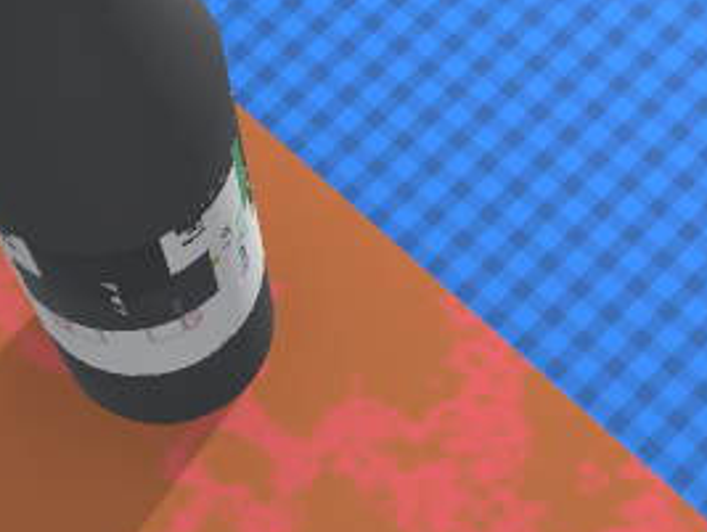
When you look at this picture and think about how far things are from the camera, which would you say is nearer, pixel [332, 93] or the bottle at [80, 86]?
the bottle at [80, 86]
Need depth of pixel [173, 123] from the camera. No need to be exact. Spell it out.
thirty-four centimetres
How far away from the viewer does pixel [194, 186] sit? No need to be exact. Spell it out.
thirty-six centimetres
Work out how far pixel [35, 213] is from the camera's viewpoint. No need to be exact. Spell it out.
thirty-five centimetres
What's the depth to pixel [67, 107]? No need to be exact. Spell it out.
thirty-three centimetres
